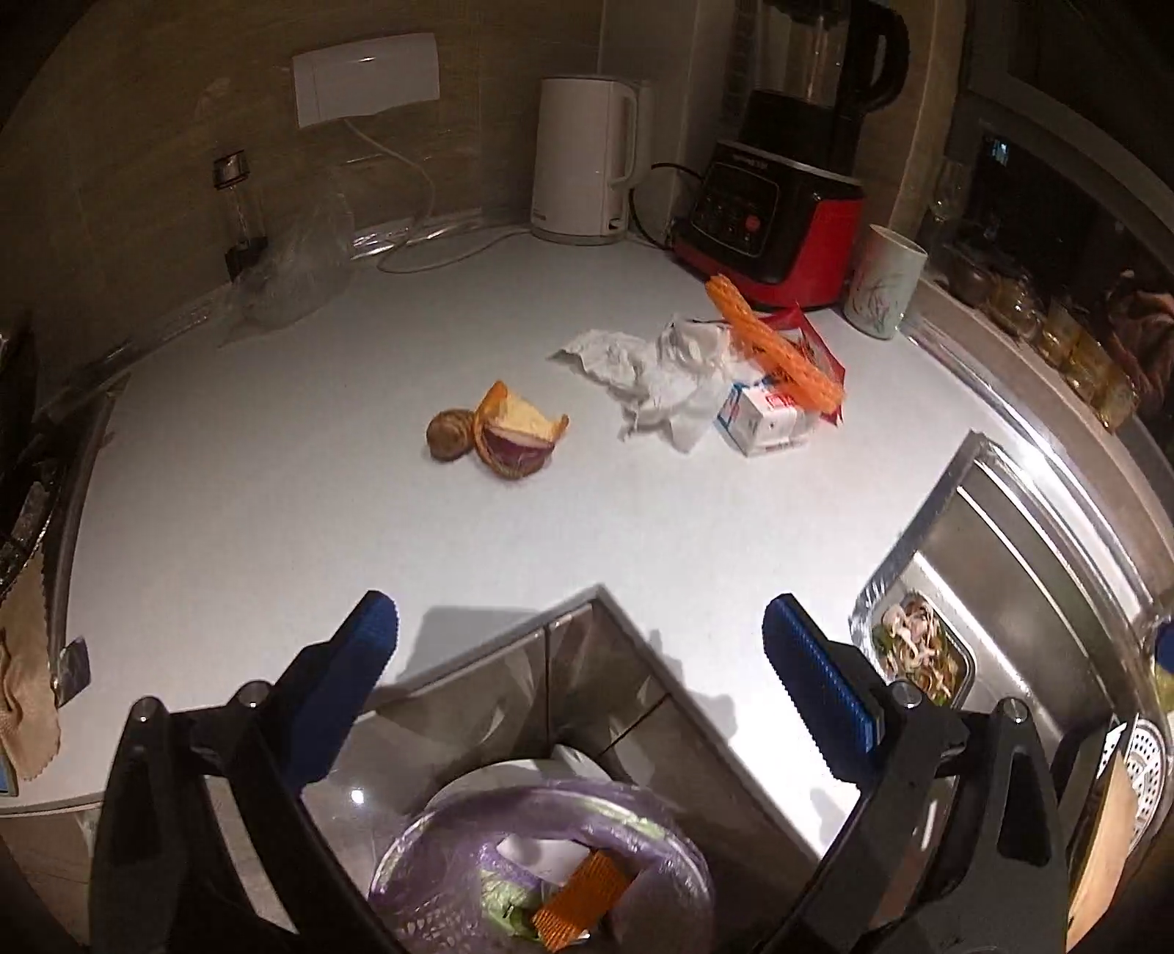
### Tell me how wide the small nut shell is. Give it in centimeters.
The real-world width of the small nut shell is close to 3.1 cm.

